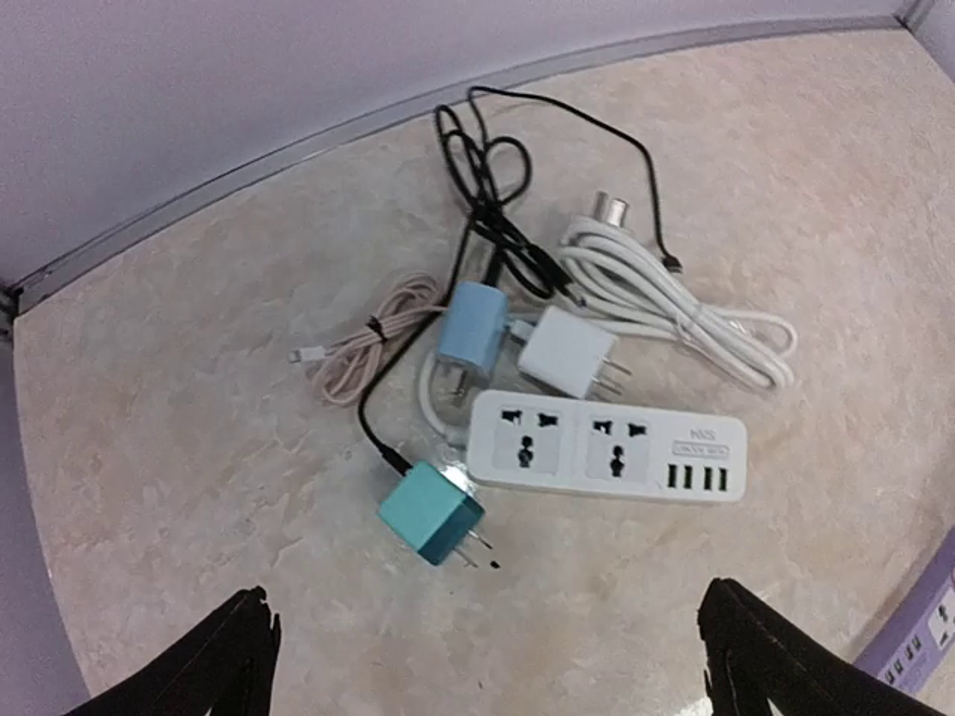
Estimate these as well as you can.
From the wrist camera view, is the white power strip at pixel (528, 440) on the gripper's left side?
A) Yes
B) No
=> B)
How far must I push the gripper forward so the fingertips line up with the white power strip at pixel (528, 440)?
A) 0.619 meters
B) 0.165 meters
C) 0.319 meters
=> B)
Please say distance from gripper finger tip until the teal adapter at pixel (429, 510).
A) 0.454 meters
B) 0.729 meters
C) 0.283 meters
D) 0.176 meters
=> D)
